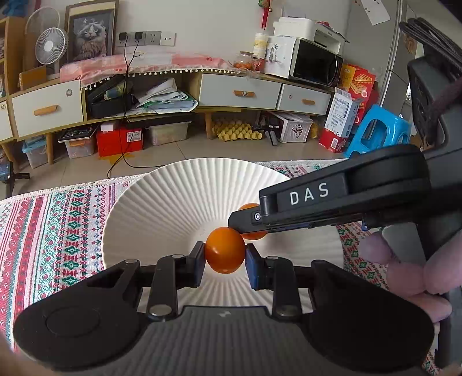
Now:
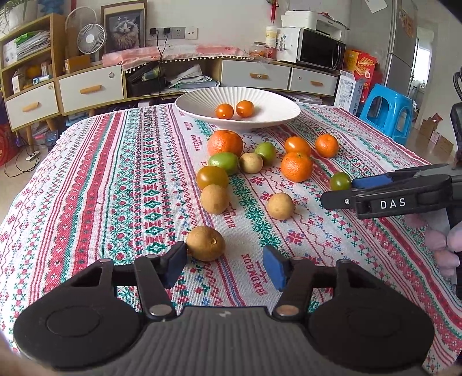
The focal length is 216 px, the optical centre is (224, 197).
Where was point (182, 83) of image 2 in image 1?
[152, 102]
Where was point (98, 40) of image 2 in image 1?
[57, 48]
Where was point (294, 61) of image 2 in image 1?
[286, 76]
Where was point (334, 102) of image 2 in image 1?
[326, 123]
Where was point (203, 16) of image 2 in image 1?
[183, 19]
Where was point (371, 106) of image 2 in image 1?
[366, 128]
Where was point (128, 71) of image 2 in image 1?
[89, 87]
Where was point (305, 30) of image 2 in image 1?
[301, 41]
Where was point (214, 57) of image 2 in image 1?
[192, 70]
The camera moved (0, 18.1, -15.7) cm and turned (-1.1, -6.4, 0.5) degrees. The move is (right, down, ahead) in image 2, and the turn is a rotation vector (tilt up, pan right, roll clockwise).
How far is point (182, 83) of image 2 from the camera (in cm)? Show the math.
Same point in image 1: (152, 102)
Lens distortion: too large to triangulate
Depth by eye ≈ 104.1 cm
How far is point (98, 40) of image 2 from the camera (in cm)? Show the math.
Same point in image 1: (57, 48)
Lens distortion: too large to triangulate
Depth by eye ≈ 77.7 cm
